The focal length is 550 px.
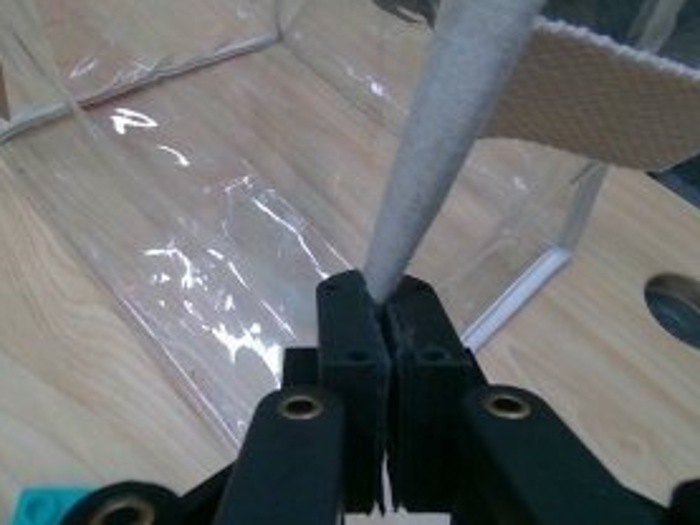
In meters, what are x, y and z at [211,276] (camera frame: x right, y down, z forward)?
(-0.063, 0.006, 0.246)

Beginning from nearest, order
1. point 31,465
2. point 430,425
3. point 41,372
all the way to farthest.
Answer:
point 430,425, point 31,465, point 41,372

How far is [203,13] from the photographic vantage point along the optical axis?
0.383 meters

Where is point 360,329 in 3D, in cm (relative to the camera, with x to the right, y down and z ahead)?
(0.1, 1.1, 8.8)

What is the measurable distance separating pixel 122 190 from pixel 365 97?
0.166m

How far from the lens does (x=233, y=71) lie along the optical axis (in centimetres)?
34.9

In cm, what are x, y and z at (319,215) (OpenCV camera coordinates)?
(-1.6, -2.4, 28.2)

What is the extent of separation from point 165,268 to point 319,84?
17.4cm

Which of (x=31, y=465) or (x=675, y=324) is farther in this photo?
(x=675, y=324)

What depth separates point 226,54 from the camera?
1.175 feet

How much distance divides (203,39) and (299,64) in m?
0.066

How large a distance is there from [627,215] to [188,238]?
0.252 meters

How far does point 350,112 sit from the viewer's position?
1.124 feet

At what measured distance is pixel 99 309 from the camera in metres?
0.225

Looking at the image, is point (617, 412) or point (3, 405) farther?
point (617, 412)

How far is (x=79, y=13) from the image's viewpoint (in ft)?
1.169

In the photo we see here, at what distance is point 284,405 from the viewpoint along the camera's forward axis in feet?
0.235

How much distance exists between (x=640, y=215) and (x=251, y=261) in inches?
9.19

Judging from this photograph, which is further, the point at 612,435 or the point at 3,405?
the point at 612,435

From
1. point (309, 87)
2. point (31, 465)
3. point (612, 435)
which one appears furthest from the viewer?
point (309, 87)

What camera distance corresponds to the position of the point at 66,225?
24.9 centimetres

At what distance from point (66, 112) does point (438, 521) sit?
27.7 centimetres

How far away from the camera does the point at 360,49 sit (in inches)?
15.23
